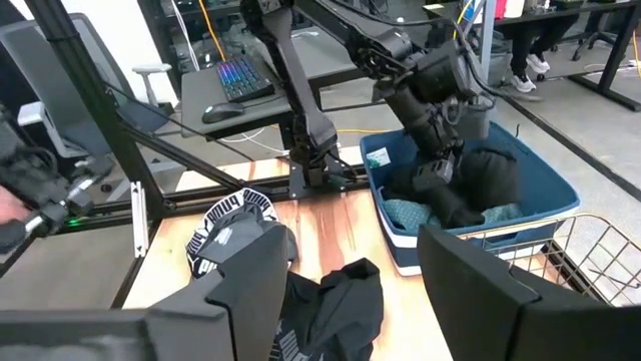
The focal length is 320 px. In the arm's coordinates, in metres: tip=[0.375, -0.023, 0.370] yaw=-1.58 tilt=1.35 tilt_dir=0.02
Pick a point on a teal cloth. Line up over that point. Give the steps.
Teal cloth: pixel (416, 213)
Where the gripper would land: below the picture
Offset right in the picture ≈ 0.096 m
Offset up in the picture ≈ 0.339 m
Picture right, in the arm's axes = (cos(yaw), sin(yaw)) = (cos(-1.58), sin(-1.58)) = (-0.009, -1.000)
Picture up, in the arm's axes = (-sin(yaw), cos(yaw)) = (1.000, -0.009)
Move = offset right * picture right + offset up * picture up = 0.096 * (-0.009, -1.000) + 0.339 * (1.000, -0.009) = (0.338, -0.099) m
Goal = tip + move = (0.375, -0.023) + (0.338, -0.099) = (0.713, -0.122) m
Distance to move = sqrt(0.338^2 + (-0.099)^2) = 0.352 m
Already lined up (within 0.02 m)? 0.352 >= 0.02, so no
